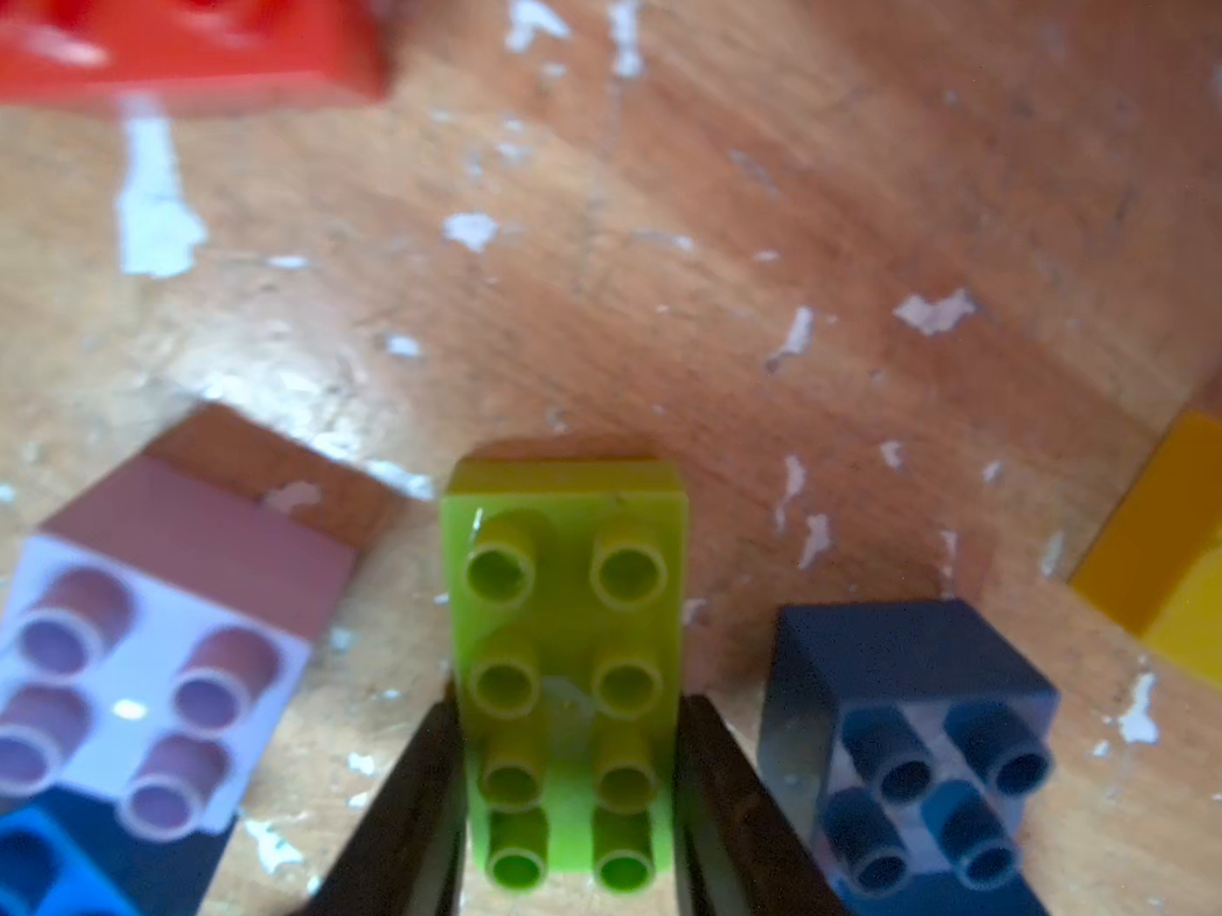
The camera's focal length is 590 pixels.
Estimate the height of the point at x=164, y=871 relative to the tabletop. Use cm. ~1.6 cm
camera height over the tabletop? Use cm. ~7.7 cm
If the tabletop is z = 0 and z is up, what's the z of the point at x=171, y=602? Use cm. ~1.8 cm
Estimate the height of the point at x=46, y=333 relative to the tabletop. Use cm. ~0.0 cm
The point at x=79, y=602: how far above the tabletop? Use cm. ~2.0 cm
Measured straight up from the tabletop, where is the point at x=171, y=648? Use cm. ~1.8 cm
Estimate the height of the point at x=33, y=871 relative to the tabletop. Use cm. ~2.1 cm
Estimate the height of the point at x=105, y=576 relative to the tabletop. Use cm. ~1.8 cm
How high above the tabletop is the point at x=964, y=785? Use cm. ~1.9 cm
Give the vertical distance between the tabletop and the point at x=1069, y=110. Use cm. ~0.0 cm
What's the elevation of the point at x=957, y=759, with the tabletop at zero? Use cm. ~1.8 cm
